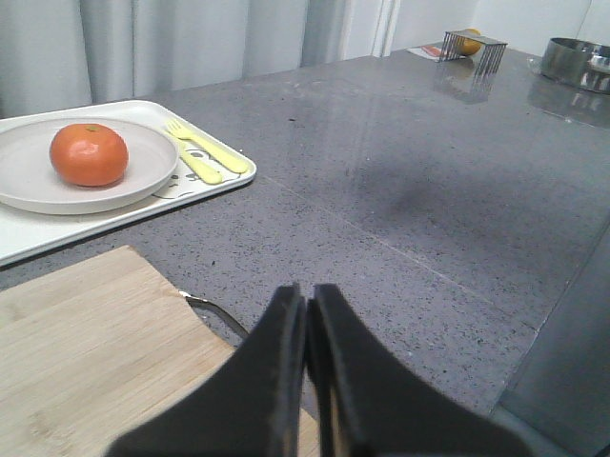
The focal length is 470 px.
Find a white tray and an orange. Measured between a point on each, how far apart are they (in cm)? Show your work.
White tray: pixel (29, 233), depth ≈ 41.5 cm
Orange: pixel (88, 152), depth ≈ 45.6 cm
Gap in the image plane ≈ 8.3 cm
Depth gap = 45.6 − 41.5 = 4.1 cm
Distance = √(gap in the image plane² + depth gap²) = √(8.3² + 4.1²) = 9.3 cm
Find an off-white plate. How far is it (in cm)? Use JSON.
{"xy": [30, 185], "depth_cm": 48.1}
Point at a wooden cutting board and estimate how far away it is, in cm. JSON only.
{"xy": [105, 347], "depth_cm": 31.1}
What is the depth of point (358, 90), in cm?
92.3
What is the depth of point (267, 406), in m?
0.07
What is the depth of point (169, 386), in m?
0.29
